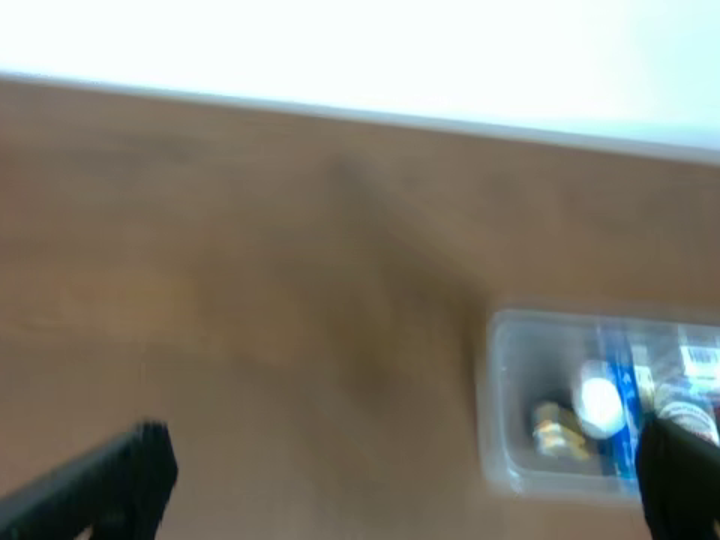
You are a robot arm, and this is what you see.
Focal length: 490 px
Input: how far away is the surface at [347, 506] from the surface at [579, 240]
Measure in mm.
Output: about 385 mm
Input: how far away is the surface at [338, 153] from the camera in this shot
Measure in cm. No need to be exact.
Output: about 62 cm
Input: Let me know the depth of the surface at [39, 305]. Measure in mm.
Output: about 502 mm
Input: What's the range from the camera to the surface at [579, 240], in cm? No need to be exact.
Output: about 56 cm
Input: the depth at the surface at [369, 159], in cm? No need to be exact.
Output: about 61 cm
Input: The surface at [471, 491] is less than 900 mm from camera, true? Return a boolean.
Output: true
